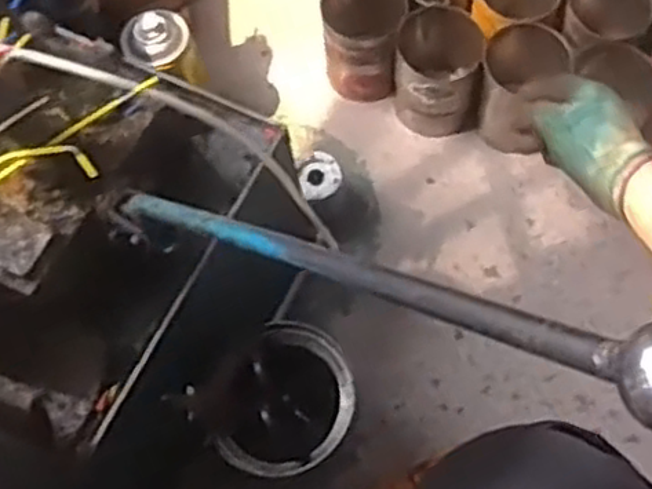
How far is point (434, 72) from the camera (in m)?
0.94
